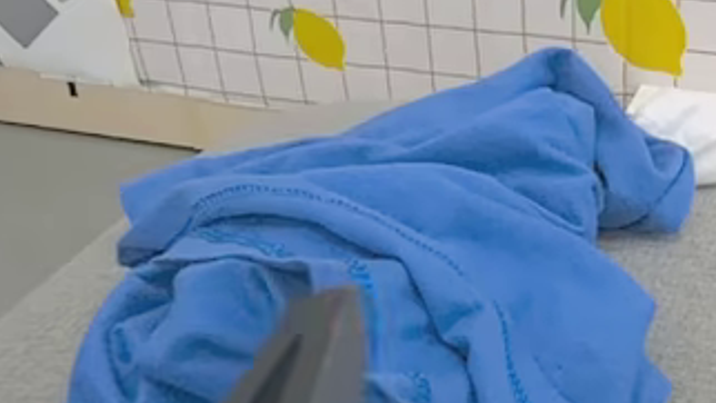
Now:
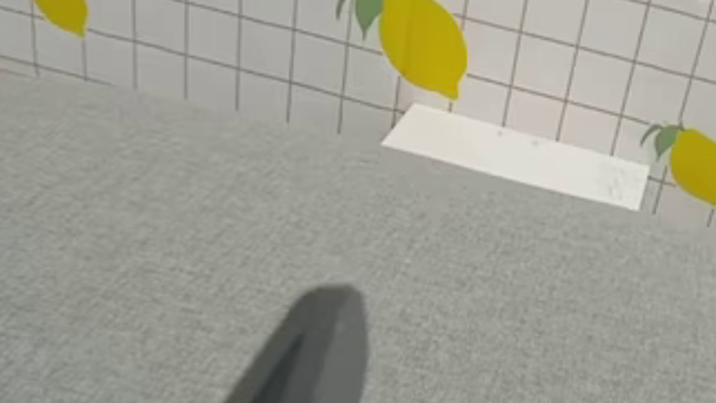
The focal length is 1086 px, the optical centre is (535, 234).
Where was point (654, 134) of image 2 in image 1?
out of view
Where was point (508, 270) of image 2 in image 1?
out of view
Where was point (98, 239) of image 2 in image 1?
hidden
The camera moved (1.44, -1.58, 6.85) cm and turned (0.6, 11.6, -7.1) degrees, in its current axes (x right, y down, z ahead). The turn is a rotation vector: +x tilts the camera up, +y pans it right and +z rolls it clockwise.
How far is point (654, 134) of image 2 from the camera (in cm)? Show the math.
Same point in image 1: out of view, so can't triangulate
Estimated depth ≈ 92.9 cm
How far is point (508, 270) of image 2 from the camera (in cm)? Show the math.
Same point in image 1: out of view, so can't triangulate
Estimated depth ≈ 36.3 cm
